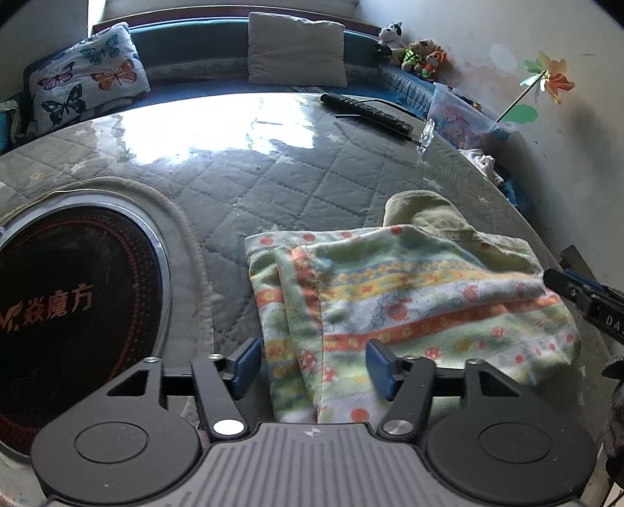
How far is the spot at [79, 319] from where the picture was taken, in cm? around 15.4 centimetres
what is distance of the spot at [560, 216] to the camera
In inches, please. around 39.7 inches
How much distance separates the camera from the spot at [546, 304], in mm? around 225 millimetres
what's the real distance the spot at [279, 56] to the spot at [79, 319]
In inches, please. around 65.9 inches
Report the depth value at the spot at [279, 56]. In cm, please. around 127.5 centimetres
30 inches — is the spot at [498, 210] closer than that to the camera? yes
